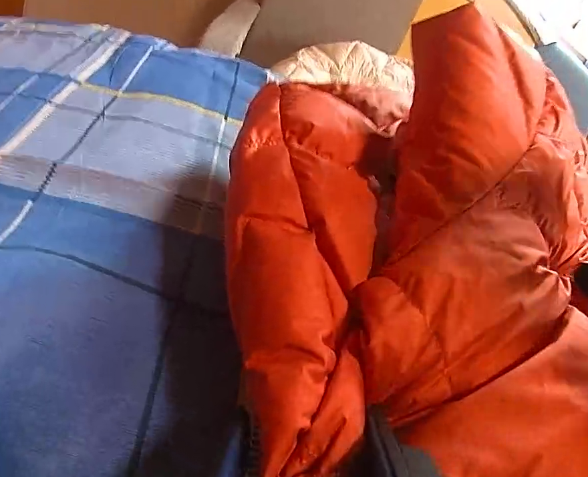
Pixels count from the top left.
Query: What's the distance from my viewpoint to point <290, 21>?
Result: 904mm.
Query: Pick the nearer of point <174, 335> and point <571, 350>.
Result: Point <571, 350>.
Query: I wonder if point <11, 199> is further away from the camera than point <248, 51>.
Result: No.
